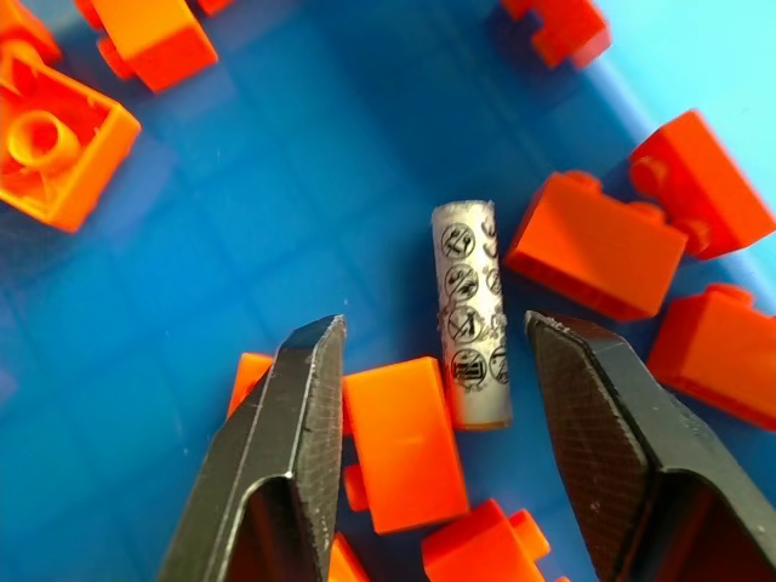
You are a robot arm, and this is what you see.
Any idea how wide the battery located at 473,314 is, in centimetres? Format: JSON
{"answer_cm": 1.4}
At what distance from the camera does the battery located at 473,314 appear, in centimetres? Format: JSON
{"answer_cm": 10.3}
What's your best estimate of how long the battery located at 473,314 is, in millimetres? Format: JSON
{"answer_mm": 49}
